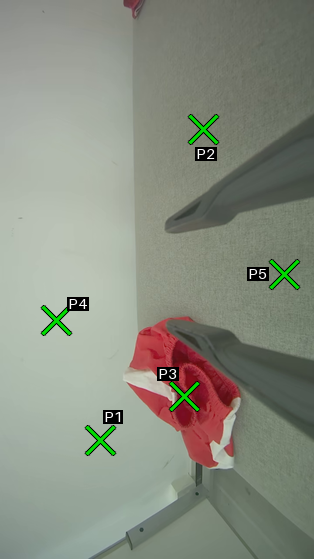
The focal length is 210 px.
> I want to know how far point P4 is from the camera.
about 57.1 cm
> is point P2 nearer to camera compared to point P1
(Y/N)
Y
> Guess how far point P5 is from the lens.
about 20.0 cm
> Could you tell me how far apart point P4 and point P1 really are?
about 40.7 cm
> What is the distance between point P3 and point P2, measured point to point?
about 34.1 cm
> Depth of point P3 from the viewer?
about 26.7 cm
